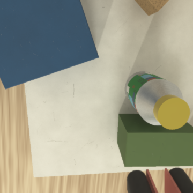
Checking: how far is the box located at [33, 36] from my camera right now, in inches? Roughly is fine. About 8 in
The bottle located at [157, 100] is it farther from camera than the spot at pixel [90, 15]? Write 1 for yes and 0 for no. 0
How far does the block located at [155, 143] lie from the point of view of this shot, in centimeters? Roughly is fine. About 25 cm
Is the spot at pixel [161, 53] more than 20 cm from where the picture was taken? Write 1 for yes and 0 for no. 1
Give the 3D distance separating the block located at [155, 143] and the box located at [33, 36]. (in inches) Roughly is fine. About 7 in
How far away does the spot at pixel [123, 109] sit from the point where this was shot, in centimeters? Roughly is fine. About 31 cm
